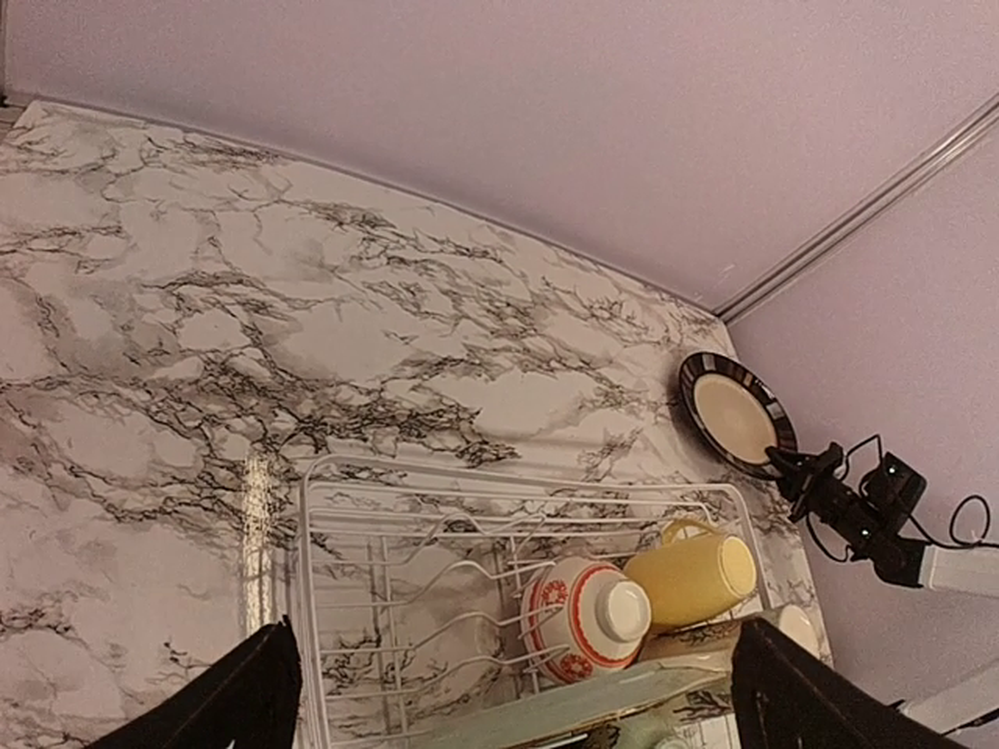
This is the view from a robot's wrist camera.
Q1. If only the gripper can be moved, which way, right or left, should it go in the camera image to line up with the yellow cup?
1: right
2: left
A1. 1

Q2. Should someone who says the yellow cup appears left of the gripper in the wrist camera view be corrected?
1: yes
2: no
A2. 1

